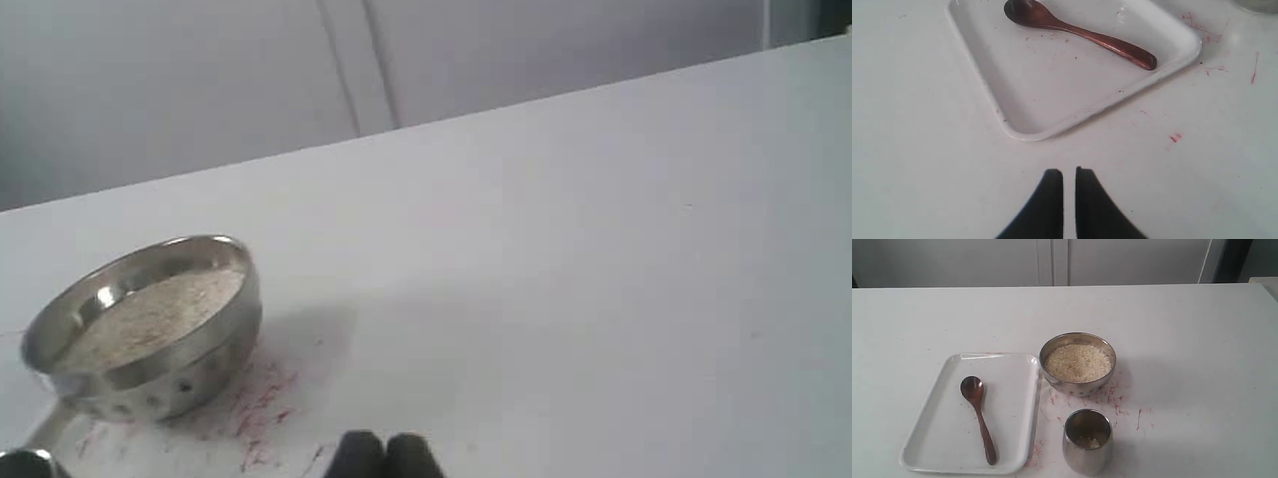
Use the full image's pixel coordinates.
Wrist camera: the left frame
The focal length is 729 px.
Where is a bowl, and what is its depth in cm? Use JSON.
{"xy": [164, 374], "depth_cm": 38.7}
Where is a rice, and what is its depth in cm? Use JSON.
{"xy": [154, 315], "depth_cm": 44.8}
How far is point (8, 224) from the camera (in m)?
0.877
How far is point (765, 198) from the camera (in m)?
0.458
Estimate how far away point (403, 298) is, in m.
0.485
